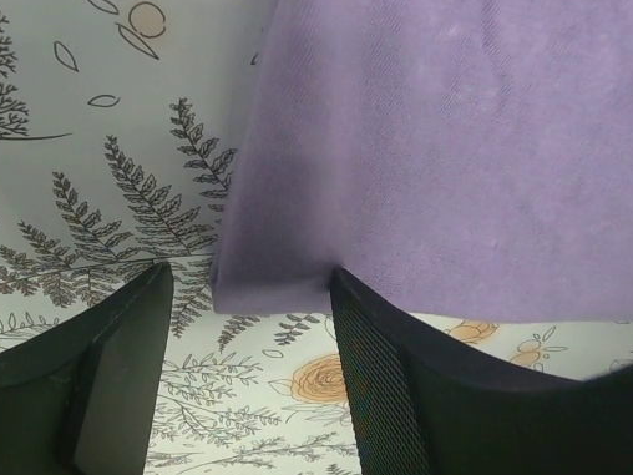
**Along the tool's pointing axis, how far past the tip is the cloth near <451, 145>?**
roughly 0.9cm

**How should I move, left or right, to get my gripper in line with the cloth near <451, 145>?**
right

